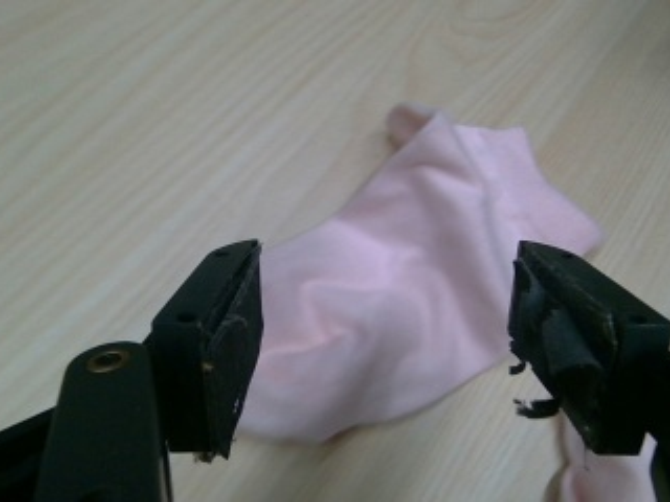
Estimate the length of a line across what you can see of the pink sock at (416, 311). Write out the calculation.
True span ≈ 7.9 cm
Edges: (320, 224), (480, 369)
Apparent span = √((480 − 320)² + (369 − 224)²) = 216 px
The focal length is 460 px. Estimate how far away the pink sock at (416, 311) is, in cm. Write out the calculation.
Depth = focal length × true span ÷ apparent span = 460 × 7.9 ÷ 216 = 16.8 cm
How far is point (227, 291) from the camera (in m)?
0.081
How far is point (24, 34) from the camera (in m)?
0.214
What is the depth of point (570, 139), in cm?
20.7
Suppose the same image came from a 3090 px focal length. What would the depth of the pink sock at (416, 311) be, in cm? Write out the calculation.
Depth = focal length × true span ÷ apparent span = 3090 × 7.9 ÷ 216 = 113.0 cm
